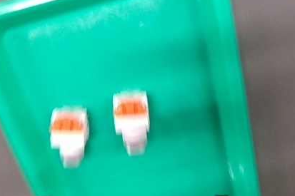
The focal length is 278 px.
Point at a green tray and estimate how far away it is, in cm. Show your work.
Location: (192, 21)
Edges: (10, 147), (244, 83)
Apparent span = sqrt((244 - 10)^2 + (147 - 83)^2) = 243 px
Real span ≈ 27.6 cm
Distance from the camera = focal length * real span / apparent span = 278 * 27.6 / 243 = 31.6 cm
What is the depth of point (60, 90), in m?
0.33
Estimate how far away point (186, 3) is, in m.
0.29
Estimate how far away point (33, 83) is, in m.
0.32
